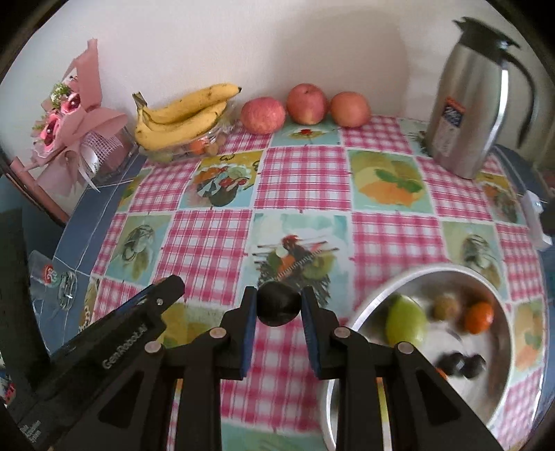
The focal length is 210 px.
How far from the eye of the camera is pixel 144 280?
249 millimetres

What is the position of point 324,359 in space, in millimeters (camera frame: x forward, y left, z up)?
(67, -18, -44)

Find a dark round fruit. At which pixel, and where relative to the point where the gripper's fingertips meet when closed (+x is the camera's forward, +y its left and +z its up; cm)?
(278,306), offset (-1.7, 0.0, -0.1)

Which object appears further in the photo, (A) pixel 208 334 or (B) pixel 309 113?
(B) pixel 309 113

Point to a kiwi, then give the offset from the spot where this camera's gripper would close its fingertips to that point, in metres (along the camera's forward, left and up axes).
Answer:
(446, 305), offset (0.024, -0.167, -0.030)

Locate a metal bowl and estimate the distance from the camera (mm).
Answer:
(364, 305), 165 mm

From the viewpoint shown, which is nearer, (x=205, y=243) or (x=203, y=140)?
(x=205, y=243)

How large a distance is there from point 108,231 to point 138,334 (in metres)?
0.354

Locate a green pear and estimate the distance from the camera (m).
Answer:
[406,319], 0.151 m

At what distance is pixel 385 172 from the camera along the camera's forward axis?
26.5cm

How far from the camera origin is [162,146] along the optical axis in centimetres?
30.9

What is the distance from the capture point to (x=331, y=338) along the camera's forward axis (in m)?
0.076

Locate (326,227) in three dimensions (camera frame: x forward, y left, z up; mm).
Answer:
(243, -58, 13)

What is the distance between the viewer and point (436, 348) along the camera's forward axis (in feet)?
0.499

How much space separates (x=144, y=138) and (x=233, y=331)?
388mm

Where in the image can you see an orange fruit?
(480, 316)

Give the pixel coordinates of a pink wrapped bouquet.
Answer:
(76, 114)

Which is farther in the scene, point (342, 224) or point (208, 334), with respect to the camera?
point (342, 224)

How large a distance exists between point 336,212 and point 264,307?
0.171 m

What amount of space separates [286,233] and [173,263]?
152mm

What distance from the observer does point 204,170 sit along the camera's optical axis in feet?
1.082

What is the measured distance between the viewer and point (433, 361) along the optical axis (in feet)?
0.481

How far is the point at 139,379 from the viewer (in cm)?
5.1
